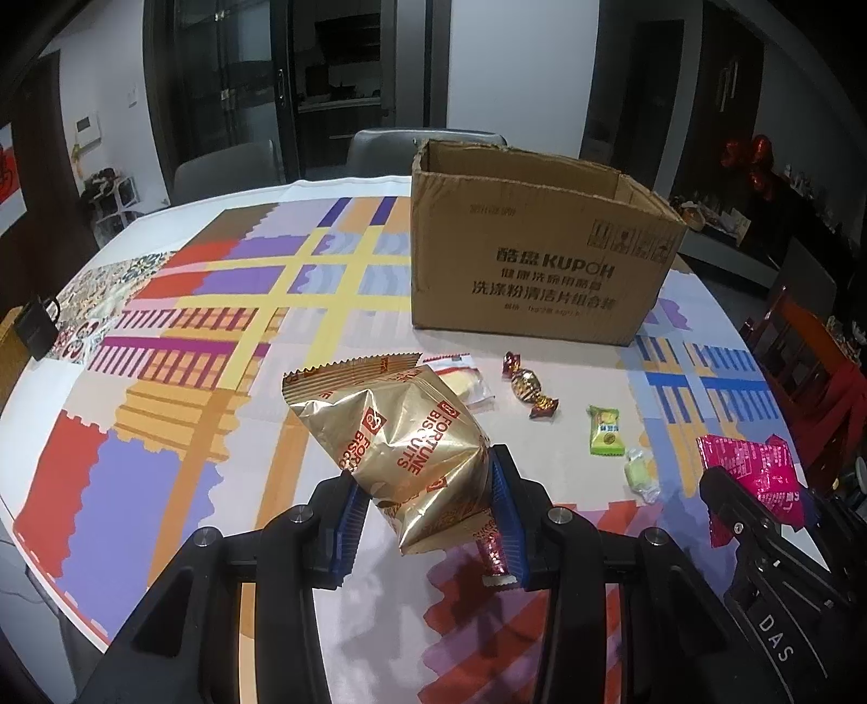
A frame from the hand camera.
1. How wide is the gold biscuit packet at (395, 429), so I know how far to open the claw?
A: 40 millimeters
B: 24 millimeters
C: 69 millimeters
A
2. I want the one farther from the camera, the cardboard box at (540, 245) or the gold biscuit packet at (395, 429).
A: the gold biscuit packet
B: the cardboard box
B
